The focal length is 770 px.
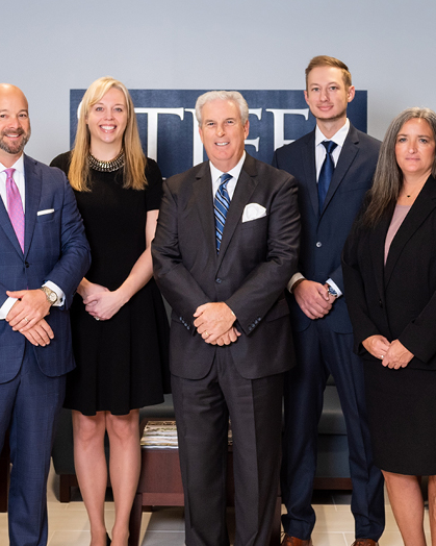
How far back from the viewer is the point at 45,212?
3010mm

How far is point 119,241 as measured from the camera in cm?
332

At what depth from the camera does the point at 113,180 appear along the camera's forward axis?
3.33 m

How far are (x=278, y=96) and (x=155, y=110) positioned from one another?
0.78 meters

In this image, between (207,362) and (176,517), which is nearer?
(207,362)

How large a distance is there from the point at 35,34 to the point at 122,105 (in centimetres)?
192

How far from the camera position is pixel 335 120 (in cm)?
347

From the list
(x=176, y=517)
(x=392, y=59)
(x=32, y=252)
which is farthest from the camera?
(x=392, y=59)

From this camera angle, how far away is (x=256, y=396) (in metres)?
3.08

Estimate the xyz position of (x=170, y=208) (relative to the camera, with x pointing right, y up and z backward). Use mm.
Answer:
(-197, 263, -3175)

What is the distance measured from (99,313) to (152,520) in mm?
1352

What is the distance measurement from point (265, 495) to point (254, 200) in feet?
3.94

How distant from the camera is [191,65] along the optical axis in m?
4.90

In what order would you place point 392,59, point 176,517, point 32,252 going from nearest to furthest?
point 32,252 → point 176,517 → point 392,59

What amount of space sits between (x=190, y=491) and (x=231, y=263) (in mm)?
958

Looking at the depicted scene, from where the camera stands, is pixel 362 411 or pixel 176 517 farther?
pixel 176 517

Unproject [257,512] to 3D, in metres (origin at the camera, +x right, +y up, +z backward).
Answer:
(0.16, -0.97, -3.13)

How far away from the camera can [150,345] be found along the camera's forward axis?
11.0ft

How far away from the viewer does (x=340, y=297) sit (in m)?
3.31

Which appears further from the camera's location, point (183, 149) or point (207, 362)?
point (183, 149)

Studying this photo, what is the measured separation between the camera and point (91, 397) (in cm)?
326

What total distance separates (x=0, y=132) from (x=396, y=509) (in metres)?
2.17

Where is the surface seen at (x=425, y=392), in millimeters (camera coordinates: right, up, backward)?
(789, -454, -2959)
